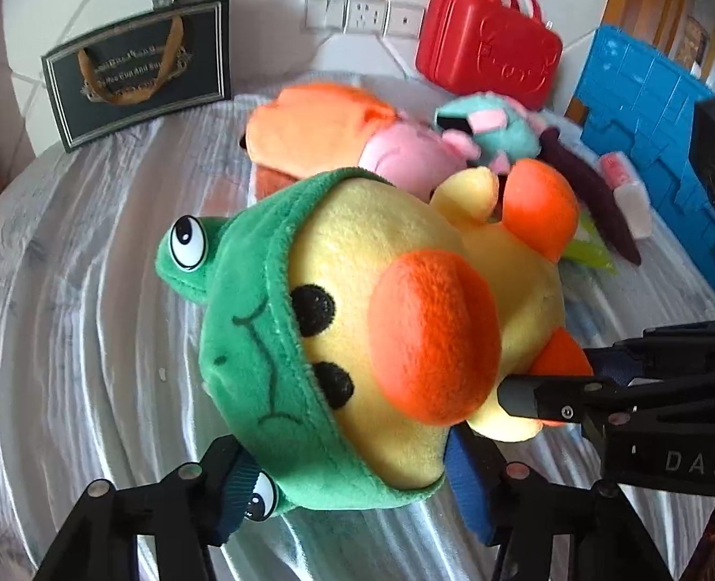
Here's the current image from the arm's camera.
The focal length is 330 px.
how far away is the surface at x=198, y=375 from the camera in this shot
I need it in metres.
0.161 m
how far away is the surface at x=616, y=220 from the camera in this shot
I need it in metres.
0.281 m
how far away is the surface at x=283, y=115 from the camera in this shot
I need it in metres.
0.232 m
how far away is the surface at x=475, y=519 from the camera in this shot
I need it in metres.
0.064 m
how far away is the surface at x=185, y=159 from the camera in this shot
I need it in metres.
0.300 m
